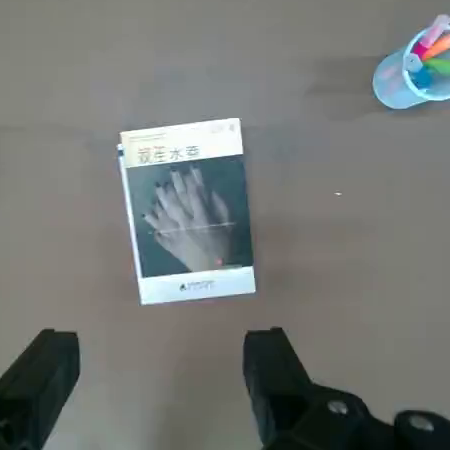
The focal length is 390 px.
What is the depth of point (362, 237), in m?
0.601
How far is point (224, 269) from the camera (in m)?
0.571
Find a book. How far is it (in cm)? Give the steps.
Position in the image: (182, 170)
Opposite edges: (177, 125), (197, 298)
Apparent span = sqrt((197 - 177)^2 + (298 - 125)^2) = 174 px
Real span: about 25.4 cm
Depth = focal length * real span / apparent span = 390 * 25.4 / 174 = 56.9 cm
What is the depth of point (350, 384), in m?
0.635
